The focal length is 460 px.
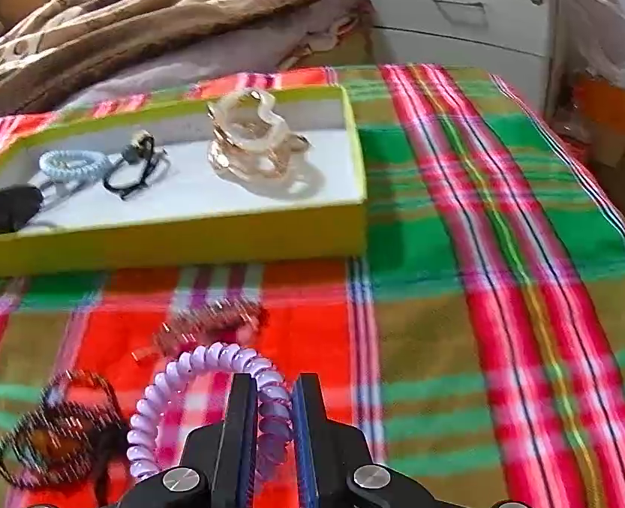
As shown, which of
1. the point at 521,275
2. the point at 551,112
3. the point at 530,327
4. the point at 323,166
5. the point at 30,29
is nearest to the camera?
the point at 530,327

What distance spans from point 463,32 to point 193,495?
91.1cm

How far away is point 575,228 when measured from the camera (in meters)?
0.230

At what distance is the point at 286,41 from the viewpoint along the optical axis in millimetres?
772

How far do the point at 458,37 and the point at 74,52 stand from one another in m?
0.685

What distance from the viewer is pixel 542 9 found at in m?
0.668

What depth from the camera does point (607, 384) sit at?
0.526 feet

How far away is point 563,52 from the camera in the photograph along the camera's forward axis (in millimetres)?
812

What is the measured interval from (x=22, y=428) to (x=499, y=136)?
337mm

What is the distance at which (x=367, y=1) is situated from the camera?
3.032 ft

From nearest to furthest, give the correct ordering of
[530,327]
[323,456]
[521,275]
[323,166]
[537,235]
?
[323,456]
[530,327]
[521,275]
[537,235]
[323,166]

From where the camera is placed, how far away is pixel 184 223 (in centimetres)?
21.0

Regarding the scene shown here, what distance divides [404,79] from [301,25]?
483mm

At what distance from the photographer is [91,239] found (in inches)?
8.52

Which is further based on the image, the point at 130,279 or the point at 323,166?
the point at 323,166

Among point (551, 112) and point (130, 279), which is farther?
point (551, 112)

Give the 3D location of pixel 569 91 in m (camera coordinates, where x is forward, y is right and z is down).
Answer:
(0.907, 0.601, -0.378)

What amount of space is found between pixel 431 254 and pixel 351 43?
824 mm

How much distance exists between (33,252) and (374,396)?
0.193 metres

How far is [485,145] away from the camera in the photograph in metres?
0.298

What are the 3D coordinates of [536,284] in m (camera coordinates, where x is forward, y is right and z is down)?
(0.203, 0.108, 0.013)

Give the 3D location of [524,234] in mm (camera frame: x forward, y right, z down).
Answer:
(230, 114, -11)

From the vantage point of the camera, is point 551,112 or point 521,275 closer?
point 521,275
